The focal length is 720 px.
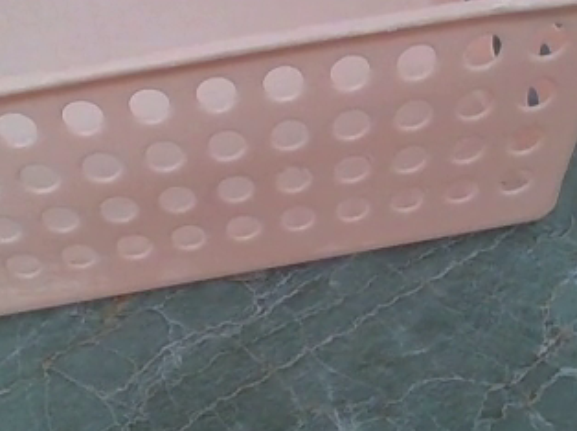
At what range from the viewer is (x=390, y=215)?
19.6 centimetres

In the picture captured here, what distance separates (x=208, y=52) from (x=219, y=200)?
48 millimetres

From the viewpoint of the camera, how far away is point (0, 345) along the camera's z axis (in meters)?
0.200

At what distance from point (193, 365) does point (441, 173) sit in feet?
0.269

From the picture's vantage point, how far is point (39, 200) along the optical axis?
0.169 meters

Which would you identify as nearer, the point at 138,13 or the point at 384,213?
the point at 384,213

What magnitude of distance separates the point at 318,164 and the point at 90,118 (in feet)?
0.181

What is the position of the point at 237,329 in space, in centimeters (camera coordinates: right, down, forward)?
(-1.4, 3.1, 19.7)

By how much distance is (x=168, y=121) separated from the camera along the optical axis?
0.157m

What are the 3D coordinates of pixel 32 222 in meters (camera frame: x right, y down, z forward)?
(-0.063, 0.002, 0.175)

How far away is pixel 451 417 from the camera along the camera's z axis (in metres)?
0.175

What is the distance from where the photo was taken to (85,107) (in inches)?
5.87

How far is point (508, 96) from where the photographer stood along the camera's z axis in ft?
0.545

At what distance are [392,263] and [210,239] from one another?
0.054 m

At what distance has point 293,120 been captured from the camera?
0.533ft

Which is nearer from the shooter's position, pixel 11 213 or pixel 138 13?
pixel 11 213

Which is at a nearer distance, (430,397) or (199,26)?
(430,397)

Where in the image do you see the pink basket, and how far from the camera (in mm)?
(133,208), 176 mm
